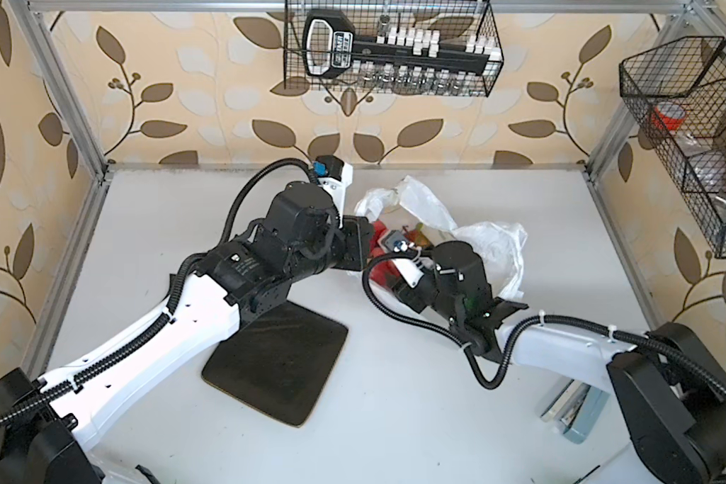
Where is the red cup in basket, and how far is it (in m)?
(667, 115), 0.893 m
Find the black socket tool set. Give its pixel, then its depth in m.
(333, 49), 0.863 m
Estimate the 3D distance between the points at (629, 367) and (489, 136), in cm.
80.8
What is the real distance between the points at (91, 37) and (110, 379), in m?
0.805
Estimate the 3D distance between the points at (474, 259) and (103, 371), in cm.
47.5
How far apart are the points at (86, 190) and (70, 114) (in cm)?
19.6
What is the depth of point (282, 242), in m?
0.559
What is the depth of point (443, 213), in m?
0.854
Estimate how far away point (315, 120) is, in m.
1.165
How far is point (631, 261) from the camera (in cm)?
111.8
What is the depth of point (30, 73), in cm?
101.5
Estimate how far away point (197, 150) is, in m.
1.244
